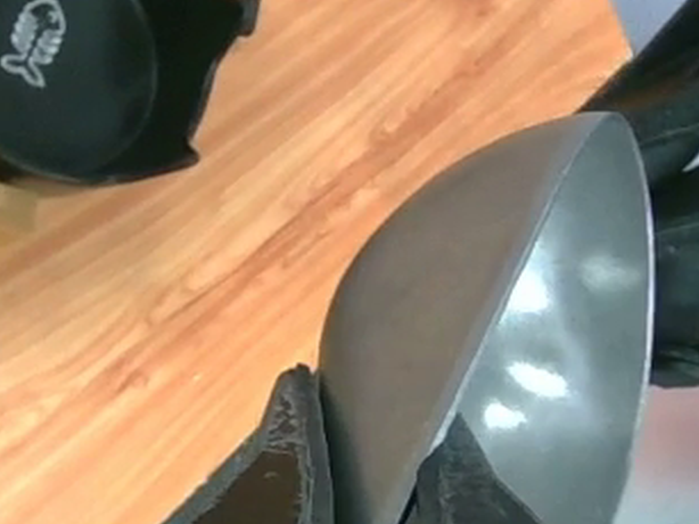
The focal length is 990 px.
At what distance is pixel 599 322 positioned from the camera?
202 mm

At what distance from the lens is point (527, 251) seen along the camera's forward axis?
132 mm

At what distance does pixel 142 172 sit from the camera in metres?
0.37

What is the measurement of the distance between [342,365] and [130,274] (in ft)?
1.03

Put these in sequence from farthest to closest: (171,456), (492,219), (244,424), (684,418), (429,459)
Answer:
(684,418) → (244,424) → (171,456) → (492,219) → (429,459)

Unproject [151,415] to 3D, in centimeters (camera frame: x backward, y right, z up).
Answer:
(-43.2, -8.6, -6.7)

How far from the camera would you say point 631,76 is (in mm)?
235

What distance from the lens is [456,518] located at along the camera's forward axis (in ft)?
0.30

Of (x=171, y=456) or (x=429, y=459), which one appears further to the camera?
(x=171, y=456)

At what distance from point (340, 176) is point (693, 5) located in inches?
11.99

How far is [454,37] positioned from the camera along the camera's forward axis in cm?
61.2

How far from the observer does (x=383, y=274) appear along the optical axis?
0.480 ft

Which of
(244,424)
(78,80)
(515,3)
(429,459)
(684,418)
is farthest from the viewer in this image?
(684,418)

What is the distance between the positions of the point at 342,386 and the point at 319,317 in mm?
376

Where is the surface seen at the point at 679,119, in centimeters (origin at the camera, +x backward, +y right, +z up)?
(-20.7, 7.0, 3.0)

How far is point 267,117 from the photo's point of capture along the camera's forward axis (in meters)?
0.50

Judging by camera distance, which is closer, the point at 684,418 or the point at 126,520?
the point at 126,520

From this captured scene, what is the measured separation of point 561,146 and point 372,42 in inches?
16.51

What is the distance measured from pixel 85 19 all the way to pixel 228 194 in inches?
4.26

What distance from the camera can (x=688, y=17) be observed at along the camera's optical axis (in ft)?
0.78

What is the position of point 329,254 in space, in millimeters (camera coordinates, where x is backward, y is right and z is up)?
(-517, -10, 4)

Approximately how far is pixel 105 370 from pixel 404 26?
0.916 ft

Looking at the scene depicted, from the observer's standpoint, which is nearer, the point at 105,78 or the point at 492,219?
the point at 492,219
